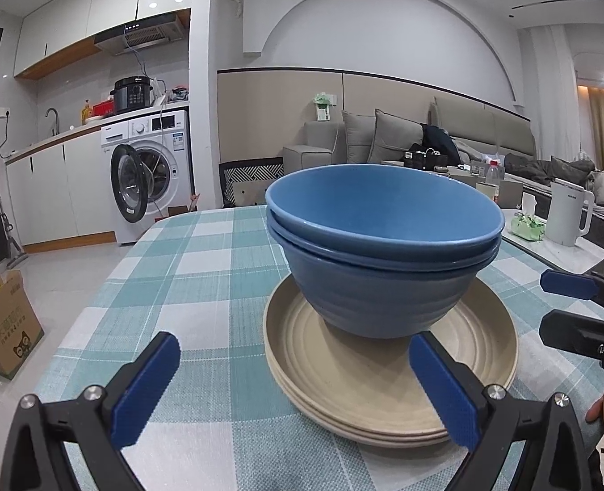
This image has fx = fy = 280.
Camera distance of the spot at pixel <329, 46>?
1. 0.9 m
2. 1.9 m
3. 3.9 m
2
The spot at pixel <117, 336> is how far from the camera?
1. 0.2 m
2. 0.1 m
1
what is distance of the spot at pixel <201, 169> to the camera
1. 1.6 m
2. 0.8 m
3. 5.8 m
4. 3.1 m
1
